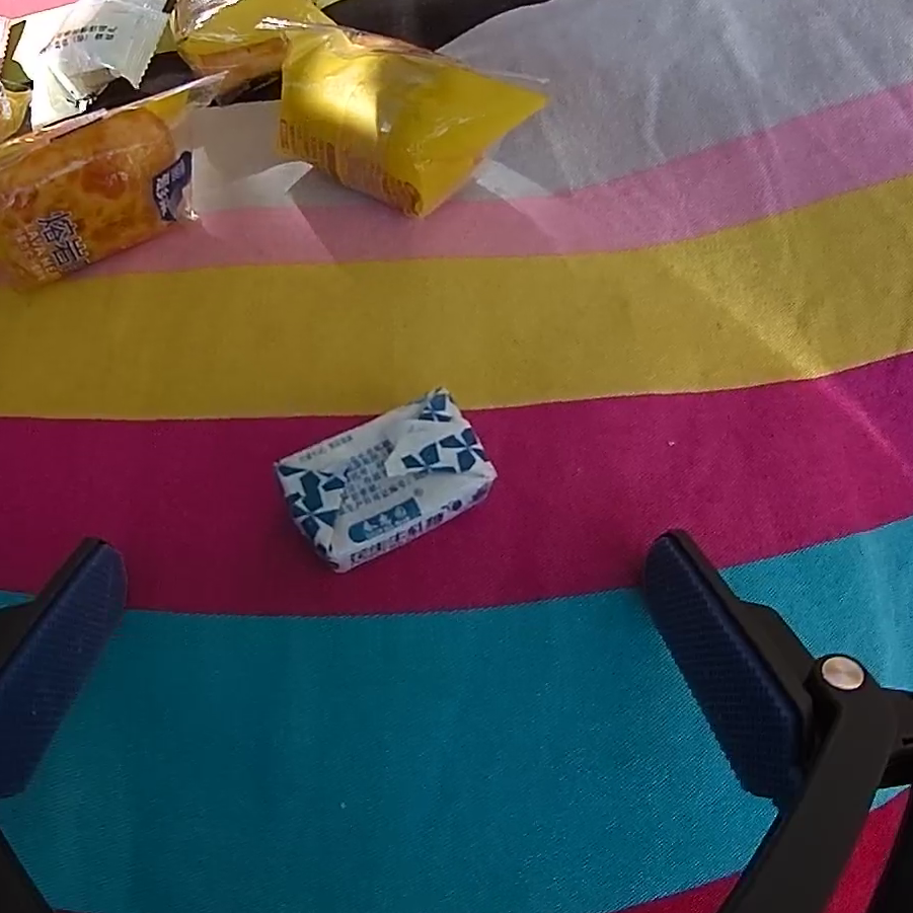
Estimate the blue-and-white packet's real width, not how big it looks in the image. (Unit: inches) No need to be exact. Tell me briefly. Probably around 1 inch.
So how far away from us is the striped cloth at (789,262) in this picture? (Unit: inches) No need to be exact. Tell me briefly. 5 inches from the camera.
